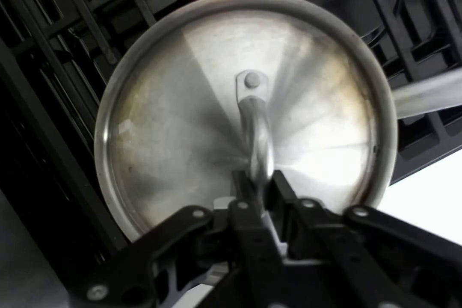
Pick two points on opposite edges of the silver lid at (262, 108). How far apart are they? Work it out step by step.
Actual size: about 17.9 cm
Edge pixels: (96, 130), (389, 92)
Apparent size = sqrt((389 - 96)^2 + (130 - 92)^2) = 295 px
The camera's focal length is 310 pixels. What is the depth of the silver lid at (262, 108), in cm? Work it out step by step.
Distance = focal length * actual size / apparent size = 310 * 17.9 / 295 = 18.8 cm
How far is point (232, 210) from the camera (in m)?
0.12
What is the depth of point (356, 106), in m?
0.19
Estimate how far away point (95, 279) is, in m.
0.09
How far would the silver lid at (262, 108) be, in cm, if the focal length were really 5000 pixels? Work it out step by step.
Distance = focal length * actual size / apparent size = 5000 * 17.9 / 295 = 303.4 cm
